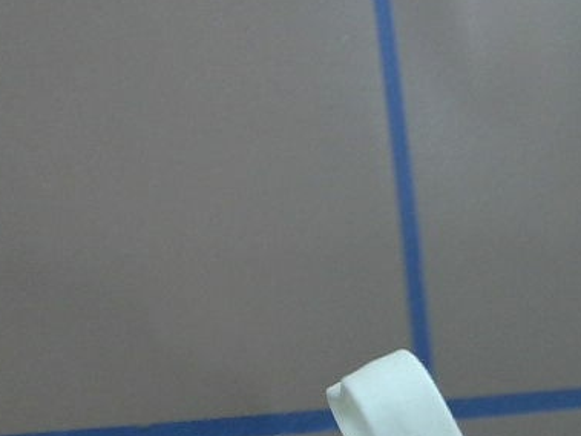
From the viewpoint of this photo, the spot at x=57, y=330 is 31.0 centimetres away.
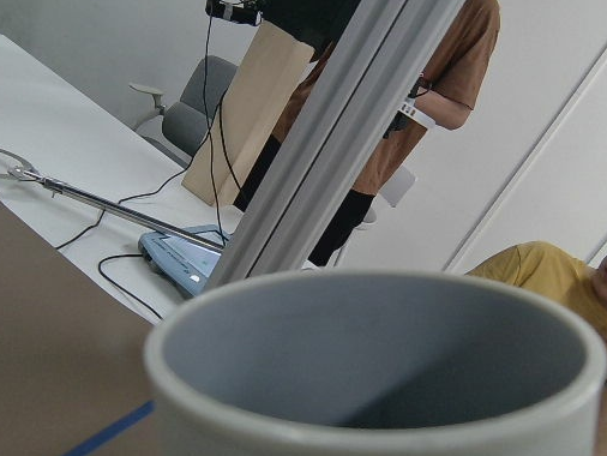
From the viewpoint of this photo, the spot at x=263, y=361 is 13.5 centimetres away.
